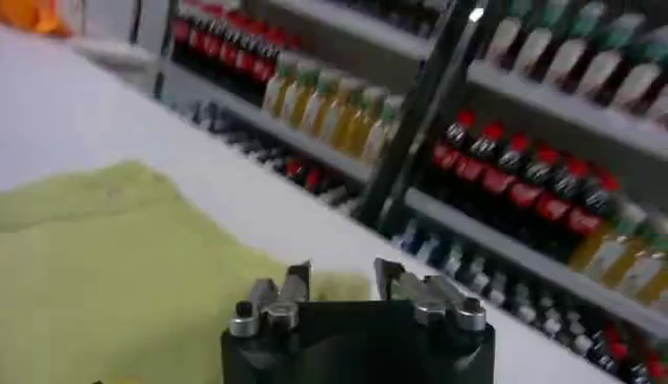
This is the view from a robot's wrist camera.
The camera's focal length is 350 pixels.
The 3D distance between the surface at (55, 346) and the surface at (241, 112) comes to 98.6 centimeters.
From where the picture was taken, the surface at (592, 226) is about 80.8 centimeters away.
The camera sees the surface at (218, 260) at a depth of 30.1 centimeters.
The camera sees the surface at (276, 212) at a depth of 42.0 centimeters.
